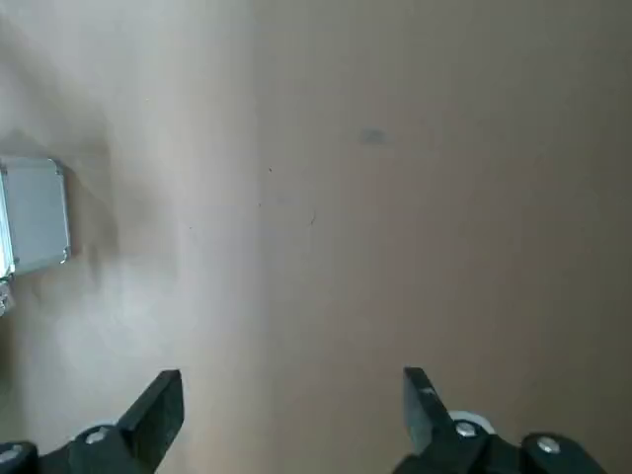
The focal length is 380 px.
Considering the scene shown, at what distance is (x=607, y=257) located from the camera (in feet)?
1.865

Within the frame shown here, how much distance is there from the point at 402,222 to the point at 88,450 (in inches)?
20.67

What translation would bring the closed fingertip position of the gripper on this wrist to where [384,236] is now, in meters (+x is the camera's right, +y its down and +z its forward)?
(0.111, -0.058, 0.427)

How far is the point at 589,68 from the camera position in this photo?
53.2cm

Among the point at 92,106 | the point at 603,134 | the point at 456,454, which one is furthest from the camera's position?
the point at 92,106

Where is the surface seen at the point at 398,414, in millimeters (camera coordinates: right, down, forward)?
(133, 287, 622)

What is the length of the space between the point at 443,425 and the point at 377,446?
0.612 metres

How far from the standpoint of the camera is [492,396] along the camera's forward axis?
609 mm

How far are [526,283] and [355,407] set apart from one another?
333 millimetres

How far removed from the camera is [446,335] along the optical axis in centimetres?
59.9

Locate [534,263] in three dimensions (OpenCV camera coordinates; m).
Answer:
(0.329, 0.037, 0.576)

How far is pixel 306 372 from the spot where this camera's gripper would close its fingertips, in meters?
0.493

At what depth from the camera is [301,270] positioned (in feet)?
1.958

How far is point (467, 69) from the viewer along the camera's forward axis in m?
0.541

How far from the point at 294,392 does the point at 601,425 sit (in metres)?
0.492

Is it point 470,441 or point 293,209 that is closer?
point 470,441

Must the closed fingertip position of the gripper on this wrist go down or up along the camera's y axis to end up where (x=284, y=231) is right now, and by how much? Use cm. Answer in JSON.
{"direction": "up", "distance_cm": 6.6}

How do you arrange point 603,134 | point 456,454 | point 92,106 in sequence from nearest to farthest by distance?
point 456,454 < point 603,134 < point 92,106

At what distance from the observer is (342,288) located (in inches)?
23.52

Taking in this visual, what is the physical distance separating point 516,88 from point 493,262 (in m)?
0.254

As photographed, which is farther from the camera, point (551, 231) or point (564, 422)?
point (564, 422)

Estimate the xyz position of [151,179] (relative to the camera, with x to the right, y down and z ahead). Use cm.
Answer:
(-25.7, -9.2, 59.0)

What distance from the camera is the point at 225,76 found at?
562 mm

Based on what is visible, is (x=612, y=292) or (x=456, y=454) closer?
(x=456, y=454)

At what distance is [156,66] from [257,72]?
0.152 metres

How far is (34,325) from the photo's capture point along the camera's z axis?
636 mm

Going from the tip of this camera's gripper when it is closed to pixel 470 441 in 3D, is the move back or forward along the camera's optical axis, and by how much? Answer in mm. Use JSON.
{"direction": "back", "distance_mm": 64}
